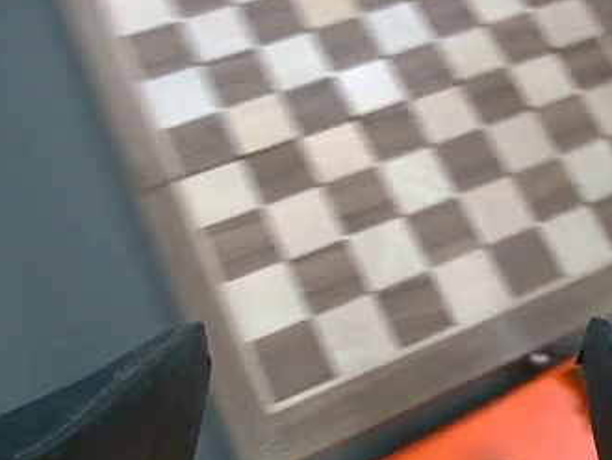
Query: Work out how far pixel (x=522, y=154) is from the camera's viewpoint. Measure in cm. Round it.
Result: About 37cm.
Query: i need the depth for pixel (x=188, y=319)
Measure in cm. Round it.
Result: About 33cm.
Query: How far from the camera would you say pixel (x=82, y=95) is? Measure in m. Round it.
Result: About 0.40m.
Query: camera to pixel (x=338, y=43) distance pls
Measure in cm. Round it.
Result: About 39cm.
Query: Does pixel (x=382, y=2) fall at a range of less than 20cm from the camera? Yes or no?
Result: No.
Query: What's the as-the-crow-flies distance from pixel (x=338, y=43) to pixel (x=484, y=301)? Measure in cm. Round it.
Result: About 16cm.
